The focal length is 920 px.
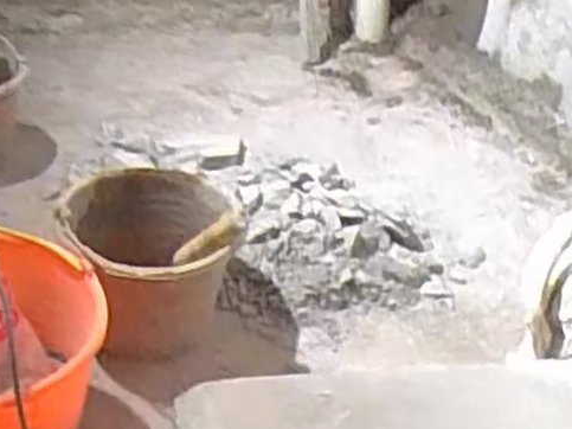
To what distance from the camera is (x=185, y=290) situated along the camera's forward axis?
139.8 centimetres

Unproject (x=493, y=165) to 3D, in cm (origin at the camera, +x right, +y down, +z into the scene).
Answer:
(45.6, -10.7, 203.7)

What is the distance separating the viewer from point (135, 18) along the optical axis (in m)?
2.25

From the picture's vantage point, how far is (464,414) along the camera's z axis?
85.2 centimetres

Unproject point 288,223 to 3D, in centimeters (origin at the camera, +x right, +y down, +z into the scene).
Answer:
(0.4, 1.5, 150.4)

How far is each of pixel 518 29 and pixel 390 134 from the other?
0.36 meters

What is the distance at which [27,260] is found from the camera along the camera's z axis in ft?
3.81

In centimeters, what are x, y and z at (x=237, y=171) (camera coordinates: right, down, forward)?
(-9.2, -8.1, 175.4)

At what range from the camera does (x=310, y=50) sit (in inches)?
97.82

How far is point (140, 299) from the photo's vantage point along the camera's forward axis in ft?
4.39

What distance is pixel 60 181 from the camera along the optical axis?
5.530 feet

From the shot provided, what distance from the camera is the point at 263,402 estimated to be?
837 mm

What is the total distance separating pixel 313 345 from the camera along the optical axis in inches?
54.64

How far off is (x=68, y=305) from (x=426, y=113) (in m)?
1.25

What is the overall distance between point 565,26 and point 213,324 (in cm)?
100.7

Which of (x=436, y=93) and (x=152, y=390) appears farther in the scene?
(x=436, y=93)

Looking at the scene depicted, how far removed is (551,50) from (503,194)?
1.029 feet

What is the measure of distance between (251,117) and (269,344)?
79.8cm

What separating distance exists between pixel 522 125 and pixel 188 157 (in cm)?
78.1
